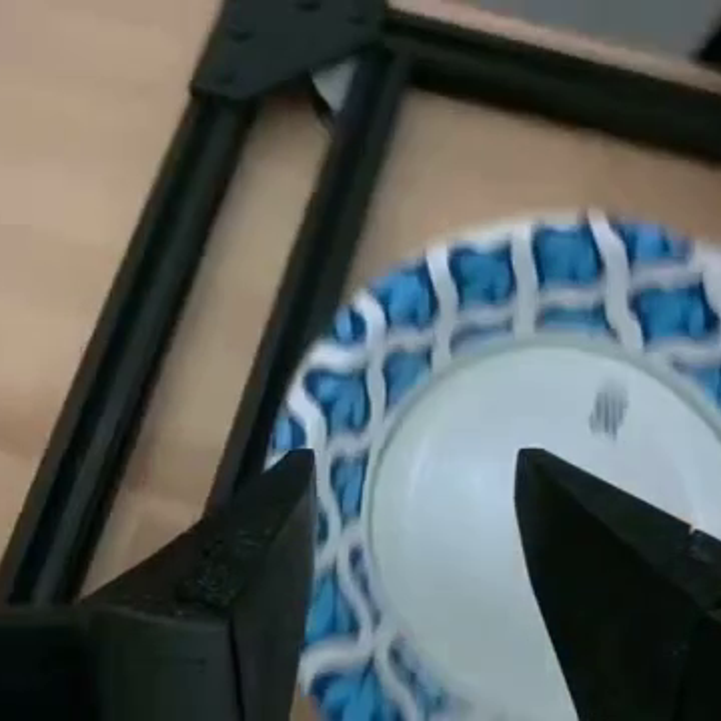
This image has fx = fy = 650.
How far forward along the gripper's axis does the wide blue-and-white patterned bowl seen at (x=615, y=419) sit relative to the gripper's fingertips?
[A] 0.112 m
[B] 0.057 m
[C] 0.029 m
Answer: A
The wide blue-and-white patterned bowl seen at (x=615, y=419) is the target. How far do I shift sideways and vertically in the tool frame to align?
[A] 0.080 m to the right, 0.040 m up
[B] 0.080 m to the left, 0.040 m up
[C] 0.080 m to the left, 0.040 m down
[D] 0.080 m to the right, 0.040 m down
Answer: D
